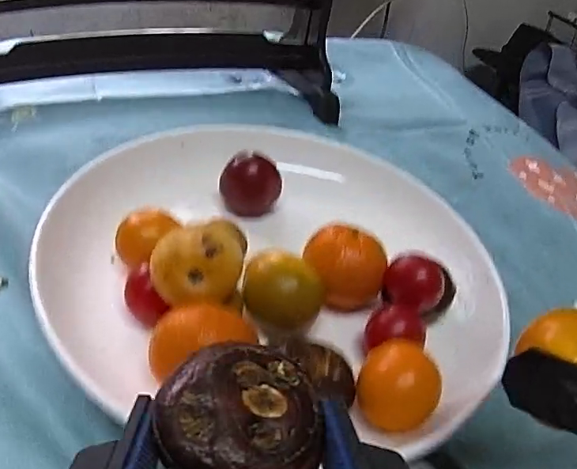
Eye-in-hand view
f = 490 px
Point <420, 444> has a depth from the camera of 17.2 centimeters.
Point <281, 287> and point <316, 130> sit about 26.0 centimeters from each other.
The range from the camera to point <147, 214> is 24.4 centimeters.
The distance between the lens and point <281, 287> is 22.2 centimeters.
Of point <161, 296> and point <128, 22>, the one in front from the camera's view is point <161, 296>.
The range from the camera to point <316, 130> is 45.0 centimeters.
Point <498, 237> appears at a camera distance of 34.9 centimeters.
